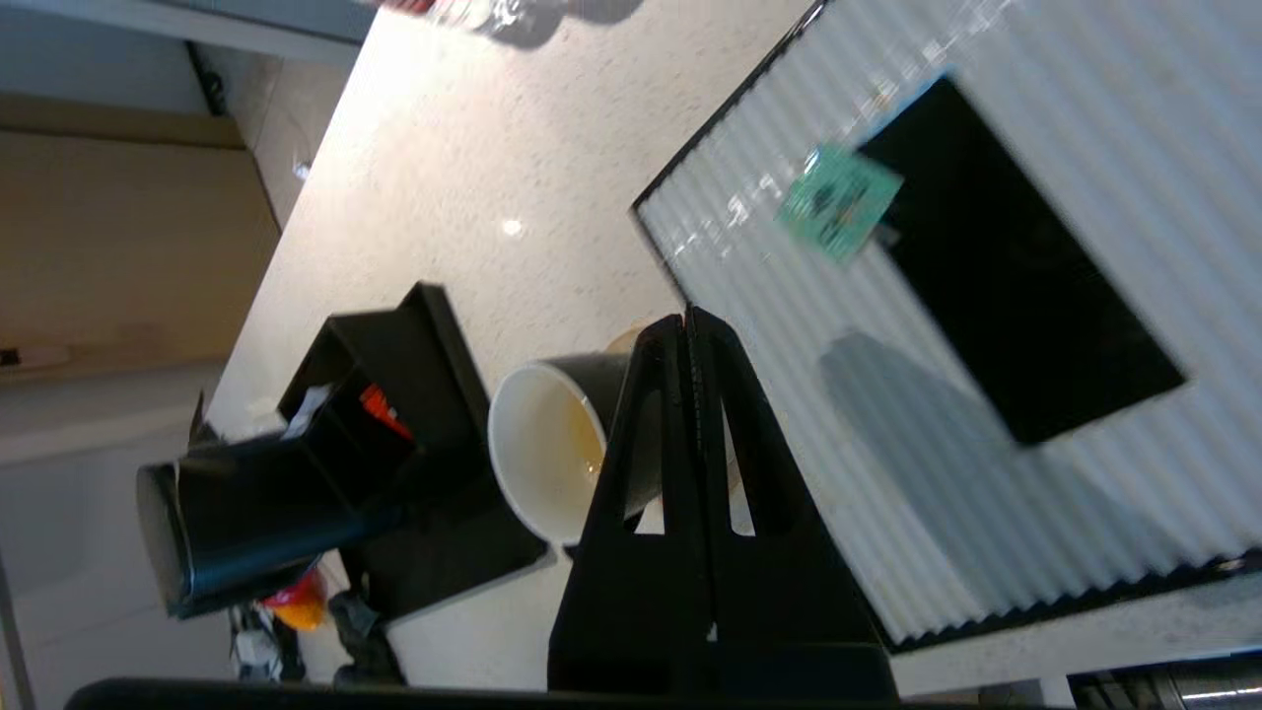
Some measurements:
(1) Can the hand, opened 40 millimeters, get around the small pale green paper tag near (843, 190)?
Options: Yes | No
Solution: Yes
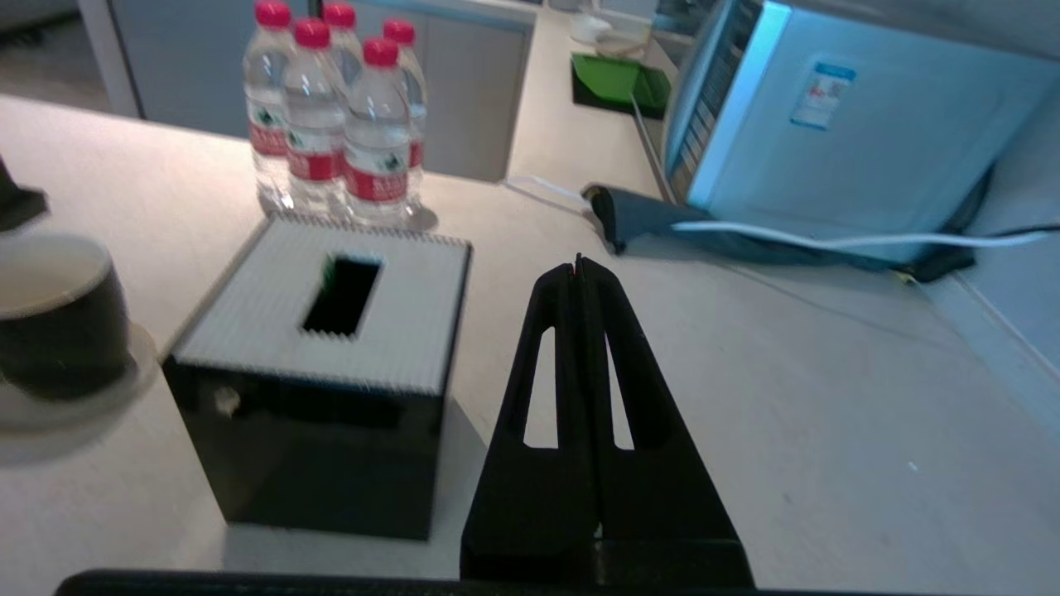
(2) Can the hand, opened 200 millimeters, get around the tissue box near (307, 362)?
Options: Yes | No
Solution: Yes
